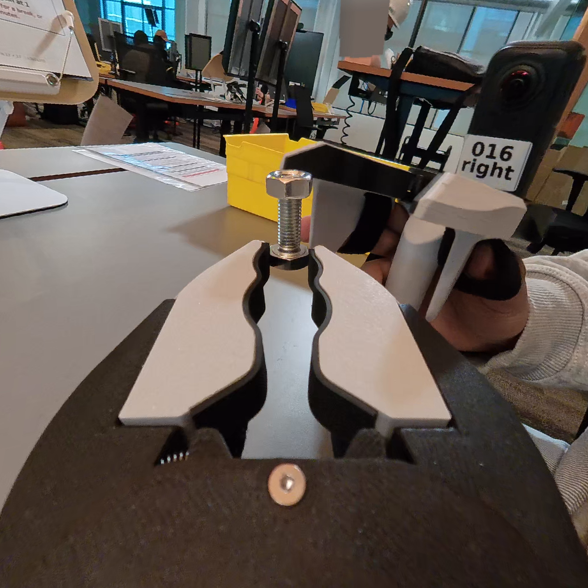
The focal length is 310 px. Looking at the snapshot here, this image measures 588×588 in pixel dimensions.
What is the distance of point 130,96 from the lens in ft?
7.357

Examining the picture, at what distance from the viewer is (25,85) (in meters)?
0.294

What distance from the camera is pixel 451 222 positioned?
99 mm

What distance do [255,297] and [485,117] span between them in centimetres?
19.4

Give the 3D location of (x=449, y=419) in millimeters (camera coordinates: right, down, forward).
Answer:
(31, 25, 65)

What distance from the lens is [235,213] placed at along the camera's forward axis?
1.577 feet

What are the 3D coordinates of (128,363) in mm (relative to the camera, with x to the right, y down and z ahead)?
(-39, 16, 76)

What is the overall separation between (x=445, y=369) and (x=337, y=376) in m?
0.026

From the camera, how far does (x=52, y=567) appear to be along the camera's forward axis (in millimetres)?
45

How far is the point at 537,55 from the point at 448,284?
14.6 centimetres

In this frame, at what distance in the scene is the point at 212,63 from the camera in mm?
2277

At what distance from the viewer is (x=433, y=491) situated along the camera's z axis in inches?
2.04

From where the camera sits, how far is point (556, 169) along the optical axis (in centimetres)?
201.2

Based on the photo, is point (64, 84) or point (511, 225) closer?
point (511, 225)

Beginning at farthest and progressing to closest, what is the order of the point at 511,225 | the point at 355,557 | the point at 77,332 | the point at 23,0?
1. the point at 23,0
2. the point at 77,332
3. the point at 511,225
4. the point at 355,557

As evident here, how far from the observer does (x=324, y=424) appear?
8.0cm

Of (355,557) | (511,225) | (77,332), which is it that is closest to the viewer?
(355,557)

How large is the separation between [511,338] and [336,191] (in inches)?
5.95

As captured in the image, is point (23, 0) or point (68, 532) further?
point (23, 0)

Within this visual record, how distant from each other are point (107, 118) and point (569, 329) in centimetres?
295.0

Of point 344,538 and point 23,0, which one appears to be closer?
point 344,538

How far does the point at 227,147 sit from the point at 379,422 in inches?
17.94

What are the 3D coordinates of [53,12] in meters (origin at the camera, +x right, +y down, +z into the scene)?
(-0.259, -0.304, 0.314)
